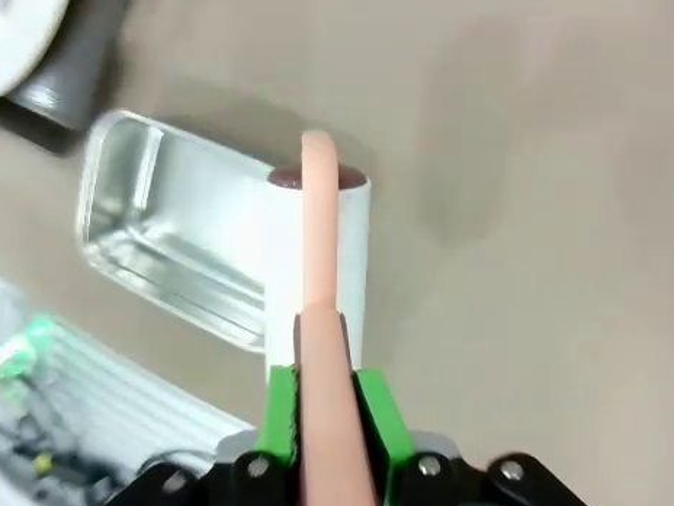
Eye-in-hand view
depth order the handle seen at x=320, y=233 vs point x=480, y=466 - farther: point x=480, y=466
point x=164, y=156 camera distance: 0.39 m
depth at point x=458, y=285: 0.36 m
point x=420, y=263 z-depth: 0.36 m
range to point x=411, y=327: 0.38 m
distance camera to point x=586, y=237: 0.33 m
the handle seen at x=320, y=233 → point x=586, y=237 length: 0.23 m
measured depth of point x=90, y=195: 0.36 m
